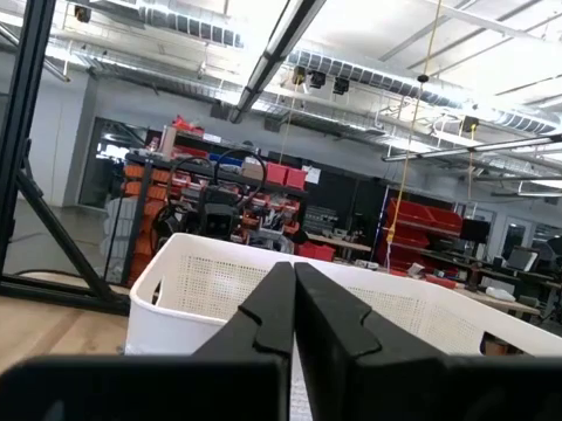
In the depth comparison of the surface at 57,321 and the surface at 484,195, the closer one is the surface at 57,321.
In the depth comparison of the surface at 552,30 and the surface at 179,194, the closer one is the surface at 179,194.
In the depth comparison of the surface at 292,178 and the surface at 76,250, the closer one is the surface at 76,250.
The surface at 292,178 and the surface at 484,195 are 3.91 m apart.
